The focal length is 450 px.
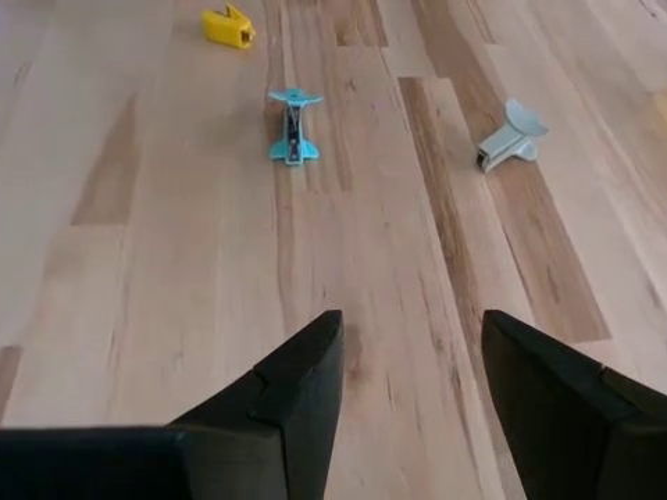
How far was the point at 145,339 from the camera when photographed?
236mm

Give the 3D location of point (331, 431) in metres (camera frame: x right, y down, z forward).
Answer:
(0.000, 0.037, 0.091)

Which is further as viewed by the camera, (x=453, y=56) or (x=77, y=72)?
(x=453, y=56)

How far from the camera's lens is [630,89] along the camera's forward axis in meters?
0.364

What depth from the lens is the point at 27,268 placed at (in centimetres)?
25.5

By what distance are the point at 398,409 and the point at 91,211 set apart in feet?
0.682

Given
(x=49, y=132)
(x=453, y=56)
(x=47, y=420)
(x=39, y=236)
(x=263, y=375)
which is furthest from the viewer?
(x=453, y=56)

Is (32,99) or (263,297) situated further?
(32,99)

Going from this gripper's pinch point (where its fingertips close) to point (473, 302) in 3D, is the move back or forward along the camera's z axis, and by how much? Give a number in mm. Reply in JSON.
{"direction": "forward", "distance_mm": 145}

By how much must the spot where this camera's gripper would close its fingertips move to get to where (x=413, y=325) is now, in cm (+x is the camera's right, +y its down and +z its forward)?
(2.3, 2.3, 13.6)

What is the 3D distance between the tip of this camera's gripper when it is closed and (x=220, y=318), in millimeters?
158

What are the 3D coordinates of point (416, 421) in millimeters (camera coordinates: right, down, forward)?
(41, 84, 217)

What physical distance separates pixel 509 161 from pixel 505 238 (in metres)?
0.068

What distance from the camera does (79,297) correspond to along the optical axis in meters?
0.247

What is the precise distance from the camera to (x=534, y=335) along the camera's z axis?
0.283ft

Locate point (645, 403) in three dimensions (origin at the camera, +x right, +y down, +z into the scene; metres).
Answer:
(0.044, 0.022, 0.058)

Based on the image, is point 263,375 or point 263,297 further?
point 263,297

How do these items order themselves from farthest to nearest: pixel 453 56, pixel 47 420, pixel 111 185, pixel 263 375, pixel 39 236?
1. pixel 453 56
2. pixel 111 185
3. pixel 39 236
4. pixel 47 420
5. pixel 263 375

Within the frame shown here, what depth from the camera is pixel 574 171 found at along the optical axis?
0.311 m

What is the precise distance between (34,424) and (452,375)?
0.197 meters

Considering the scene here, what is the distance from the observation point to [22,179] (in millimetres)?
287

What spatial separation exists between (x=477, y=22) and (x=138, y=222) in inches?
13.43

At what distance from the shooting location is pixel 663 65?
387 millimetres

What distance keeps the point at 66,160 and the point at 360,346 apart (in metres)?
0.218

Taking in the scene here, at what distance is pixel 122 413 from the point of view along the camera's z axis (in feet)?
0.712

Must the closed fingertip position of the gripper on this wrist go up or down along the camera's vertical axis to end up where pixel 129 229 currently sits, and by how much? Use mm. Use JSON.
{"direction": "up", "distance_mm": 30}
